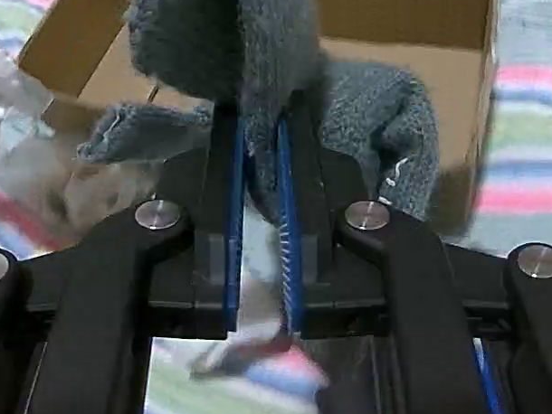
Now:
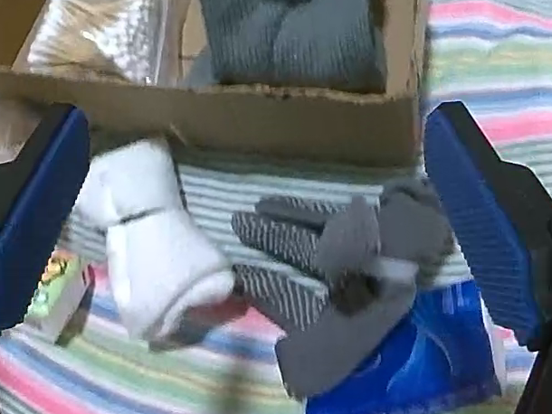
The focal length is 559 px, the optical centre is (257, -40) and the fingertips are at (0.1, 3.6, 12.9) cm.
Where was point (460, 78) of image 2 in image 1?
[518, 144]
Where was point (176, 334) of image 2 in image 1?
[220, 367]
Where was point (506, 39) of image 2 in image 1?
out of view
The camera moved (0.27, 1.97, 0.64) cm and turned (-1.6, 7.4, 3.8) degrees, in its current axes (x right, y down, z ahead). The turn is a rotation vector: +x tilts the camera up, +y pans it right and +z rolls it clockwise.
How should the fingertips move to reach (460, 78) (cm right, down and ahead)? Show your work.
Match in image 1: (518, 144)
Lens distortion: too large to triangulate
Depth by eye ≈ 26.5 cm
Right of the camera ≈ 10.3 cm
Down from the camera ≈ 5.9 cm
From the fingertips = (right, down, depth) - fingertips = (10.3, 5.9, 26.5) - (0.1, 3.6, 12.9) = (10.2, 2.3, 13.6) cm
Between the fingers? no
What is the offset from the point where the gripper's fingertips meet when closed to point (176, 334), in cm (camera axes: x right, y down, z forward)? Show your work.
Match in image 1: (220, 367)
Lens distortion: too large to triangulate
Depth by eye ≈ 21.8 cm
Right of the camera ≈ -3.8 cm
Down from the camera ≈ 17.6 cm
From the fingertips = (right, down, depth) - fingertips = (-3.8, 17.6, 21.8) - (0.1, 3.6, 12.9) = (-3.9, 14.0, 8.9) cm
Between the fingers? no
